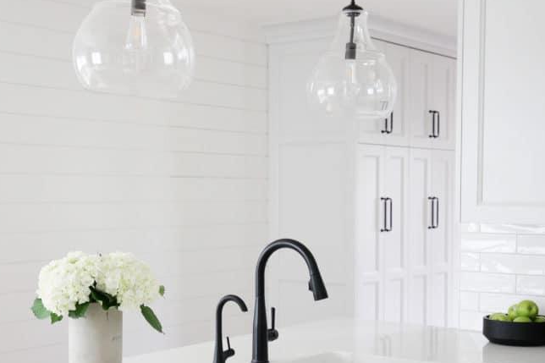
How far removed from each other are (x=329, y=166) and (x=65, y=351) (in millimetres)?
2013

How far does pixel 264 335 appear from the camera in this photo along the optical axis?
2.58 m

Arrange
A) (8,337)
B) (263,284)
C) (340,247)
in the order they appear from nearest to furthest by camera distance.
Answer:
(263,284) → (8,337) → (340,247)

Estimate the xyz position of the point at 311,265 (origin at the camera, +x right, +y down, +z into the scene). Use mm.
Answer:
(105, 224, 2303)

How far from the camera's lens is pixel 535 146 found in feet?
10.1

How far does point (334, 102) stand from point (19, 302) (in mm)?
2037

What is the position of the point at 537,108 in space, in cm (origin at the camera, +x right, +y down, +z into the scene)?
(94, -26, 308)

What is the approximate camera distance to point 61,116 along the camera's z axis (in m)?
4.37

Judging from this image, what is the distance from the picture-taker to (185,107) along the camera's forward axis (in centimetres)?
510

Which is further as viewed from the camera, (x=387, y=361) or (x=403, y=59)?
(x=403, y=59)

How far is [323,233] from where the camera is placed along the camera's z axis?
548 cm

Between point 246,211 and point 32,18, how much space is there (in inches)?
75.3

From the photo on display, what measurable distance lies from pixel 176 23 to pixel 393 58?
3.68 m

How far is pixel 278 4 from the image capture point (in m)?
4.99

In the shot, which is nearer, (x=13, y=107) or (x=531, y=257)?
(x=531, y=257)

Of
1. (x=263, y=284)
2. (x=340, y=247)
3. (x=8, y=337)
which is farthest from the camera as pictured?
(x=340, y=247)

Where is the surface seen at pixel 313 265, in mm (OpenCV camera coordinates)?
(108, 220, 2265)

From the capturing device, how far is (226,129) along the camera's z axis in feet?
17.7

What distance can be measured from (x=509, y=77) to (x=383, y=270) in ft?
8.59

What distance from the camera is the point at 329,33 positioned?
17.6ft

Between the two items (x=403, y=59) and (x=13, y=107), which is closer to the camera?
(x=13, y=107)

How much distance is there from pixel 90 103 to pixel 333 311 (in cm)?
201

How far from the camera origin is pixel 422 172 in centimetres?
596
